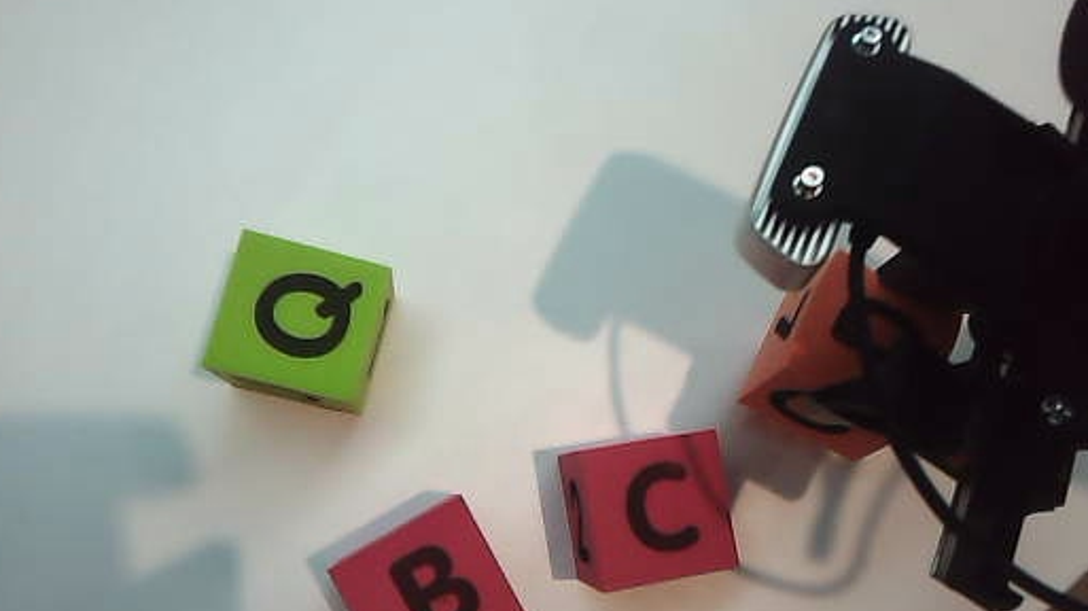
1. To crop away whatever lies beyond the held orange block at x=821, y=376, on the side opposite the lime-green cube at x=297, y=319, which edge of the image would you trim, left or right?
[a] left
[b] right
[b]
2. To slide the held orange block at x=821, y=376 away from the centre of the photo, which side of it should you push on, left or right?
[a] left
[b] right
[a]
